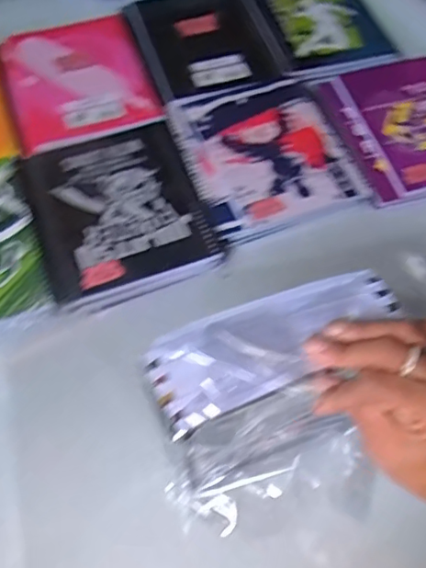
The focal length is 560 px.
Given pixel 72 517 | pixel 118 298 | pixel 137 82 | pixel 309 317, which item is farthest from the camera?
pixel 137 82

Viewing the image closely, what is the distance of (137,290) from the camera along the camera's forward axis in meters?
0.549

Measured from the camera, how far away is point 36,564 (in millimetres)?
445

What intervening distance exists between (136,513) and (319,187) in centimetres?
37.1

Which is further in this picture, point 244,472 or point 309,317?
point 244,472

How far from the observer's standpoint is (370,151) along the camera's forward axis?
64.1 centimetres

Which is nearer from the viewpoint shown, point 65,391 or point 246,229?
point 65,391

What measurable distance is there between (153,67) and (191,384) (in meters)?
0.518

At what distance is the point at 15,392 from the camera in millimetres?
503

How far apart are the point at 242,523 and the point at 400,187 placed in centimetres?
37.9

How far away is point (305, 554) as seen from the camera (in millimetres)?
447

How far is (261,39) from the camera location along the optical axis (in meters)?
0.739

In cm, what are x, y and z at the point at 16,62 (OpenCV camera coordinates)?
(-23.7, -26.8, 70.7)

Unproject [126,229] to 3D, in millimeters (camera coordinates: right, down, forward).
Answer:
(-88, -55, 582)

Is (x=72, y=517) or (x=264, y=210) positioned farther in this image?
(x=264, y=210)

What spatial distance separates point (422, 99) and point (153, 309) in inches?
16.11

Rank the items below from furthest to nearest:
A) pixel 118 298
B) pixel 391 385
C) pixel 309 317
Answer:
pixel 118 298 → pixel 309 317 → pixel 391 385

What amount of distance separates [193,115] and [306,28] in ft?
0.723

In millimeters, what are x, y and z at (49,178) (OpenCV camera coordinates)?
(-173, -111, 612)

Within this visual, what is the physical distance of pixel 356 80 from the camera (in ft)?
2.247

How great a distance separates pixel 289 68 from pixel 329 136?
0.125 meters

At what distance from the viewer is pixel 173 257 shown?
1.852 ft

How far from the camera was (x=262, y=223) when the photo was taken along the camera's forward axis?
58.9 cm
